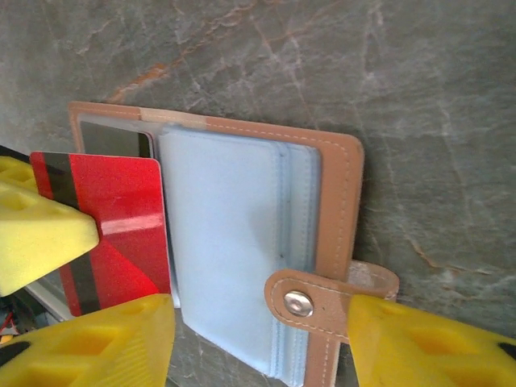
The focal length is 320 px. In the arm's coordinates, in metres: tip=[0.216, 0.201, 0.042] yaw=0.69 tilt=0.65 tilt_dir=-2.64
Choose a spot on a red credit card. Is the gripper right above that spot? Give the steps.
Red credit card: at (113, 229)
Going straight down, the gripper lands at: (284, 288)
Gap right in the picture ≈ -0.077 m
Gap up in the picture ≈ 0.004 m
Picture right, in the arm's axes = (cos(yaw), sin(yaw)) = (cos(0.69), sin(0.69)) = (0.771, 0.637)
Picture up, in the arm's axes = (-sin(yaw), cos(yaw)) = (-0.637, 0.771)
Move = gap right · picture right + gap up · picture up = -0.077 · (0.771, 0.637) + 0.004 · (-0.637, 0.771) = (-0.062, -0.046) m
New position = tip + move = (0.216, 0.201) + (-0.062, -0.046) = (0.154, 0.155) m
Distance to move = √((-0.062)² + (-0.046)²) = 0.077 m
Lined up (within 0.02 m)? 0.077 ≥ 0.02, so no
